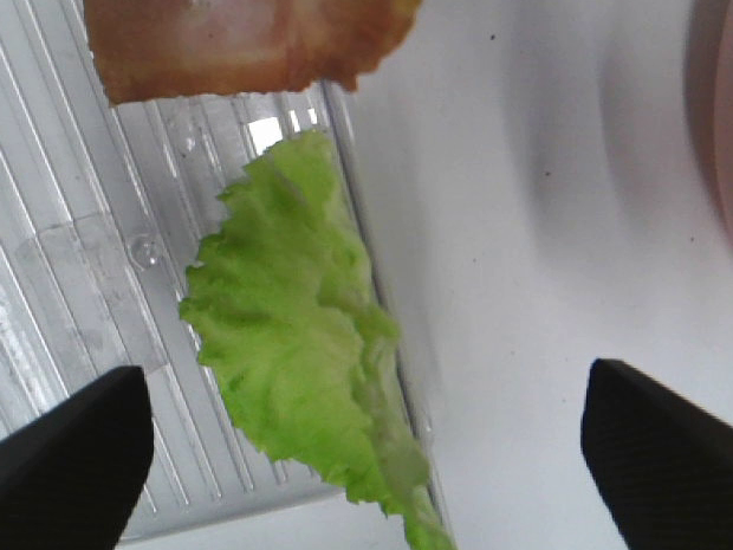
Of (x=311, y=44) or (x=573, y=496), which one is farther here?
(x=573, y=496)

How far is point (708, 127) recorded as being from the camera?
15.9 centimetres

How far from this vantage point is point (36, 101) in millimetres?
153

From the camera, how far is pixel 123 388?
107 mm

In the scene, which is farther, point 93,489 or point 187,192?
point 187,192

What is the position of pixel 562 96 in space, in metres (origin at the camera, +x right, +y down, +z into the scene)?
(0.052, -0.048, 0.156)

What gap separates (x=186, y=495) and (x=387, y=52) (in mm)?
167

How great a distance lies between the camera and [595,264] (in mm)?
171

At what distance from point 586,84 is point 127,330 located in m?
0.147

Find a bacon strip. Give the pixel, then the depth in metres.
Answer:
(239, 39), 0.140 metres

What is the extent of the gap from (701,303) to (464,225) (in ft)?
0.250

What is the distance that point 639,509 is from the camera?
0.103 m

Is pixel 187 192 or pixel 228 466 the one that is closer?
pixel 187 192

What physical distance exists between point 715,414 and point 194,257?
6.65 inches

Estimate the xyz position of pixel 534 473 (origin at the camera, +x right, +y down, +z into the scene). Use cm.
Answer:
(5.5, 6.4, 19.4)

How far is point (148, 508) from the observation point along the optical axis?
19.5 cm

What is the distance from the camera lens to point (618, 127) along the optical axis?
0.159m

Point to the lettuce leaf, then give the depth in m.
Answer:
(305,349), 0.166 m

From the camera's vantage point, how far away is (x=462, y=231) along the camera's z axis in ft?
0.549
